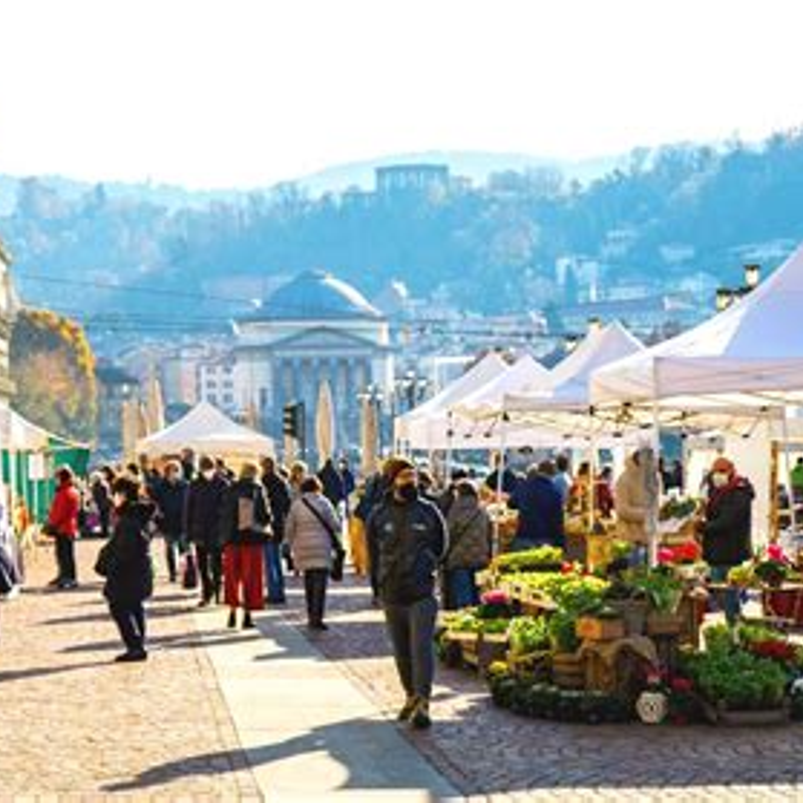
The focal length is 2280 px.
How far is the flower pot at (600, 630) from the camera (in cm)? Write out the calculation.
Opposite edges: (575, 629), (624, 627)
Actual span: about 35.6 cm
Span in the image = sqrt((624 - 575)^2 + (629 - 627)^2) = 49 px
Depth = focal length * actual span / span in the image = 2280 * 35.6 / 49 = 1656.5 cm
